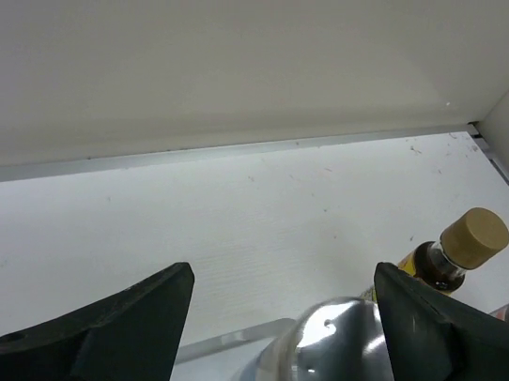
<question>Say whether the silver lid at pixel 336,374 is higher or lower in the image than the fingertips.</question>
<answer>Lower</answer>
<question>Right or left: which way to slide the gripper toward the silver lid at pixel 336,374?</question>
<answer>Right</answer>
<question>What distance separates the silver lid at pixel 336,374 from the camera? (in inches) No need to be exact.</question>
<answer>5 inches</answer>
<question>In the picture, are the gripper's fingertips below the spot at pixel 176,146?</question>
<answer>Yes</answer>
